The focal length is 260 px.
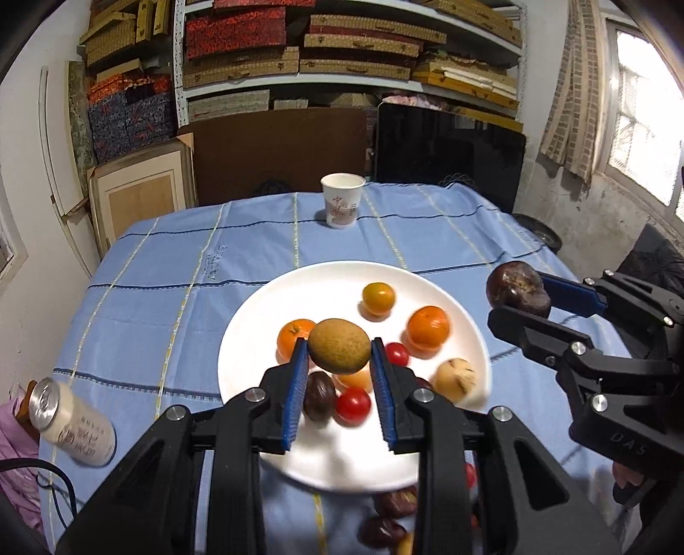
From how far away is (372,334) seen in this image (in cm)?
28.1

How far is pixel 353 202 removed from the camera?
426 millimetres

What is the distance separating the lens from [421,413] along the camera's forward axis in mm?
71

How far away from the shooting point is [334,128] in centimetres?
107.8

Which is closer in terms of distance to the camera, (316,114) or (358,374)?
(358,374)

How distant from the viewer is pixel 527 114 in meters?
1.093

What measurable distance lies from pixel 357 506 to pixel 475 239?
0.470m

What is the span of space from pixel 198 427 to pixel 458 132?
4.801 feet

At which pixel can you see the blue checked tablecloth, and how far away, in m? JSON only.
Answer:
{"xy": [149, 299], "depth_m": 0.307}

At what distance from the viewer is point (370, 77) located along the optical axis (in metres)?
0.963

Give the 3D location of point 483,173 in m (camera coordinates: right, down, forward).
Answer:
(0.839, -0.619, 1.253)

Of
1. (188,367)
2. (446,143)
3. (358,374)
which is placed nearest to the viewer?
(358,374)

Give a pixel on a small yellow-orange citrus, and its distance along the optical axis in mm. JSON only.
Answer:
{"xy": [378, 297], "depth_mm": 280}

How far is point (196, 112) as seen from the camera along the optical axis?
917 millimetres

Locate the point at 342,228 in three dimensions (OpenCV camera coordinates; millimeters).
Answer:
(9, -93, 458)

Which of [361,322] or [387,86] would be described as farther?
[387,86]

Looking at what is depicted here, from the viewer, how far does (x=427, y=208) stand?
539 millimetres

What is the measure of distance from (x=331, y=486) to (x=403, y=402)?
12.0 centimetres

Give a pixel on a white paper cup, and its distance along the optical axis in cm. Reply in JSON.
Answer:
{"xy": [342, 207], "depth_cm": 42.6}

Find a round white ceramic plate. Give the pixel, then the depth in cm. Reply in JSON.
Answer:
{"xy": [239, 341], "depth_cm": 23.8}

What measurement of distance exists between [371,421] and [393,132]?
1.205 m
